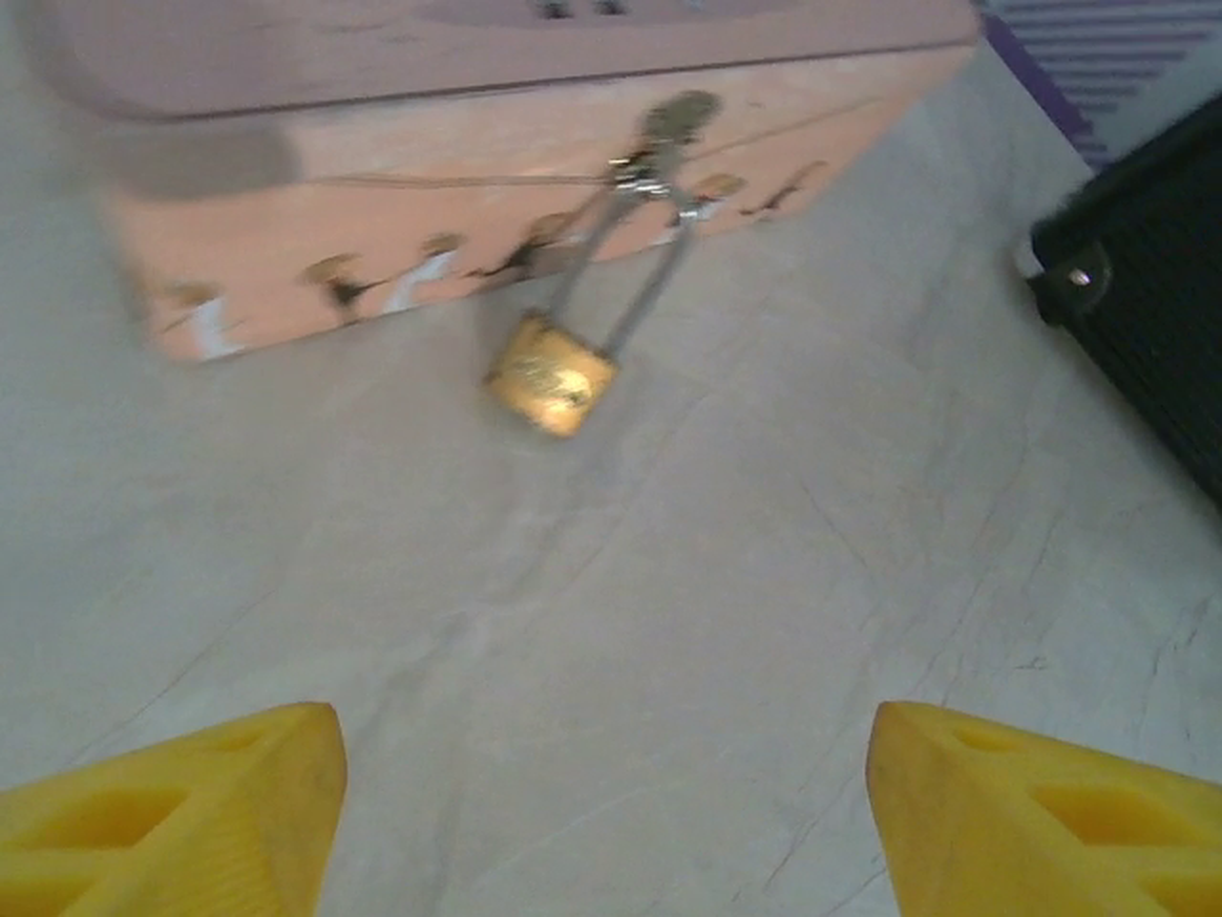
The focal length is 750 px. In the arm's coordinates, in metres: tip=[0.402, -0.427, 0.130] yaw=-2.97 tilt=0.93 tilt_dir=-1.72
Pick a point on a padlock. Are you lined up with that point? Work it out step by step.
Padlock: pixel (548, 373)
Going straight down, the gripper lands at: (435, 765)
Error right in the picture ≈ 0.018 m
Error up in the picture ≈ 0.098 m
Picture right, in the arm's axes = (cos(yaw), sin(yaw)) = (cos(-2.97), sin(-2.97)) = (-0.985, -0.171)
Picture up, in the arm's axes = (-sin(yaw), cos(yaw)) = (0.171, -0.985)
Move = error right × picture right + error up × picture up = 0.018 × (-0.985, -0.171) + 0.098 × (0.171, -0.985) = (-0.001, -0.100) m
Target = tip + move = (0.402, -0.427) + (-0.001, -0.100) = (0.401, -0.527) m
Distance to move = √((-0.001)² + (-0.100)²) = 0.100 m
Lined up (within 0.02 m)? 0.100 ≥ 0.02, so no
